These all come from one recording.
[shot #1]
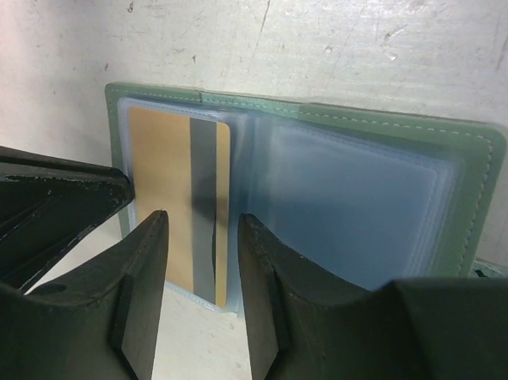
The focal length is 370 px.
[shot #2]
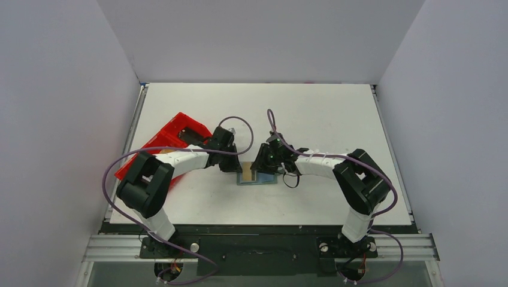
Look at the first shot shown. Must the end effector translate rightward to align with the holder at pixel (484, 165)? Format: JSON {"estimate": true}
